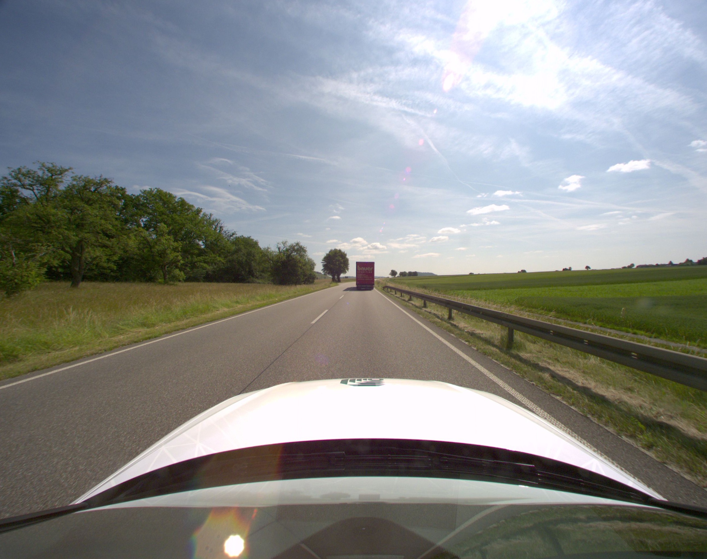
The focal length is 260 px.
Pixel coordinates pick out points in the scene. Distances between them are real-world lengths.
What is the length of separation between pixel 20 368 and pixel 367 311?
10.1m

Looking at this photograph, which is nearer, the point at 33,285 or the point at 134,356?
the point at 134,356

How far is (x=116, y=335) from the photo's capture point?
8570 mm

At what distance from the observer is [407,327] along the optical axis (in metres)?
8.27

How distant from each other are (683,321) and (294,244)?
44.9m

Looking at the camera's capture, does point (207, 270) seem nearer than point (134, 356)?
No

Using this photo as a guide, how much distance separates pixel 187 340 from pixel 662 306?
94.7ft

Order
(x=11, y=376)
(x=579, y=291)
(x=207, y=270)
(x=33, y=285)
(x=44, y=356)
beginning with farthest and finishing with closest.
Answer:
1. (x=207, y=270)
2. (x=579, y=291)
3. (x=33, y=285)
4. (x=44, y=356)
5. (x=11, y=376)

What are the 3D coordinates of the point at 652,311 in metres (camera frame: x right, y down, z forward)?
(18.13, 2.07, 16.32)

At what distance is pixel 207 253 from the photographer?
78.5 m

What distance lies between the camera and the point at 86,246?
2265 centimetres

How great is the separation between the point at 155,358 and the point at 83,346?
3.84m

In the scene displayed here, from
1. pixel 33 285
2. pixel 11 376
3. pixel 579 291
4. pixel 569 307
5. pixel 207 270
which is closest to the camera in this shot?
pixel 11 376

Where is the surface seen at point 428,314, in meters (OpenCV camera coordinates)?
(2.84, 1.46, 10.76)

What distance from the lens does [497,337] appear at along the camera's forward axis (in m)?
6.24

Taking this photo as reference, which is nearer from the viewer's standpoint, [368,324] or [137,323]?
[368,324]

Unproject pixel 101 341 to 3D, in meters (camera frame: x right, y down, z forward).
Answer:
(-6.93, 1.69, 7.13)

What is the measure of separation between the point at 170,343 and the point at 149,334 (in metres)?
1.91

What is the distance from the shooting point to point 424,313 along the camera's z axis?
11.3 meters

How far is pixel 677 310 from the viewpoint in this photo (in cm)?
1675

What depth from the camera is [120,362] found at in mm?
5131

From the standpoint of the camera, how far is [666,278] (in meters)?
45.1

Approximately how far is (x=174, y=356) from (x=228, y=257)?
82.9m
